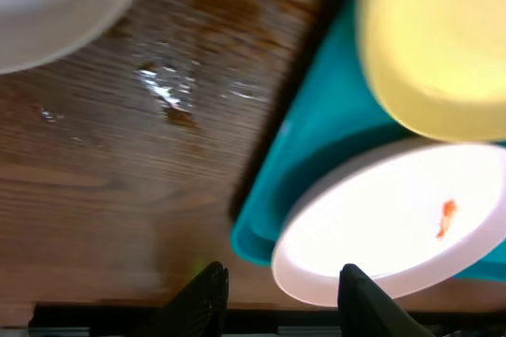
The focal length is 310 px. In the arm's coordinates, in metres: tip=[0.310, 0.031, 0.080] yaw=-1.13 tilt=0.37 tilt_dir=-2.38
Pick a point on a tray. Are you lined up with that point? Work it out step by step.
Tray: pixel (336, 124)
Where the gripper would land: (261, 112)
Error right in the picture ≈ 0.041 m
Error up in the picture ≈ -0.012 m
Picture right, in the arm's axes = (cos(yaw), sin(yaw)) = (cos(-1.13), sin(-1.13)) = (0.427, -0.904)
Picture up, in the arm's axes = (-sin(yaw), cos(yaw)) = (0.904, 0.427)
Move = error right · picture right + error up · picture up = 0.041 · (0.427, -0.904) + (-0.012) · (0.904, 0.427) = (0.007, -0.042) m
Goal = tip + move = (0.310, 0.031) + (0.007, -0.042) = (0.317, -0.011) m
Length of the move = √(0.007² + (-0.042)²) = 0.043 m
Lined up (within 0.02 m)? 0.043 ≥ 0.02, so no
